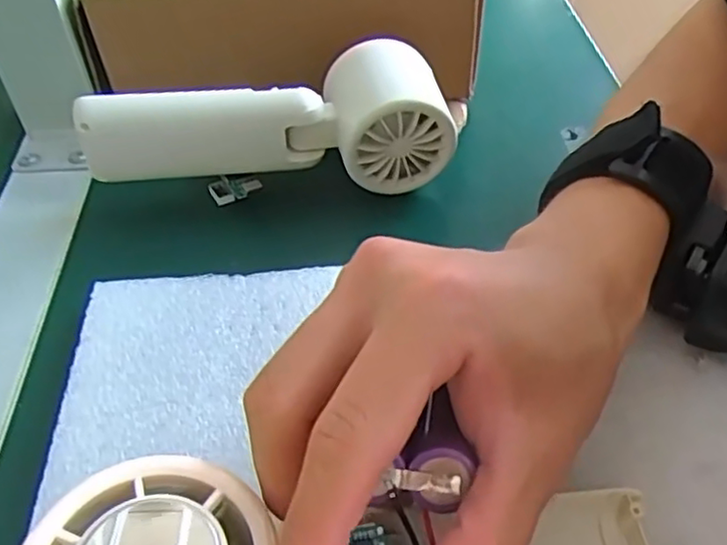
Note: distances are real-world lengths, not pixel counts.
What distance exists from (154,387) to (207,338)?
27mm

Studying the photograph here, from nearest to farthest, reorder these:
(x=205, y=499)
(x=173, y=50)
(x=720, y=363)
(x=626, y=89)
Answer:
1. (x=205, y=499)
2. (x=720, y=363)
3. (x=626, y=89)
4. (x=173, y=50)

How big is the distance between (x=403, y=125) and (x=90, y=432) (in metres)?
0.18

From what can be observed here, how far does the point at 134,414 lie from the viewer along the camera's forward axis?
240mm

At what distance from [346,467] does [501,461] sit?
41 mm

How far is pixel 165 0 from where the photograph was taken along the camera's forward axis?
331 mm

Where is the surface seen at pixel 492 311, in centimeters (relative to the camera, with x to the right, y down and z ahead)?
(3.1, 0.9, 15.7)

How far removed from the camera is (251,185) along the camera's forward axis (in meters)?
0.32

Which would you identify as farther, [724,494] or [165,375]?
[165,375]

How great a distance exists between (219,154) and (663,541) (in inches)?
9.47

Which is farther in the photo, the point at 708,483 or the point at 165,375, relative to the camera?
the point at 165,375

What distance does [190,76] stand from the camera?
0.38 meters

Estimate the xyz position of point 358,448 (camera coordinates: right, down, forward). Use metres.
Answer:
(-0.001, 0.037, 0.142)

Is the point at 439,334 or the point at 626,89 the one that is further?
the point at 626,89

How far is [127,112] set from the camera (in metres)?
0.30

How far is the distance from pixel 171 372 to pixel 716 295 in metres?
0.20

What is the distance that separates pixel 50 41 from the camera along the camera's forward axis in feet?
1.13

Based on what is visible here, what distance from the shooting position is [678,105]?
0.29 meters

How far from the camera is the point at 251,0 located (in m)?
0.33

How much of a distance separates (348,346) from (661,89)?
0.22 meters

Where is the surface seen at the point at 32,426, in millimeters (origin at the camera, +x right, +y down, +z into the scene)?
(-122, 57, 256)

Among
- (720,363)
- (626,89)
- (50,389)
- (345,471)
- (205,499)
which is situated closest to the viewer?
(345,471)

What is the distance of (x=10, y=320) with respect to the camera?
284mm
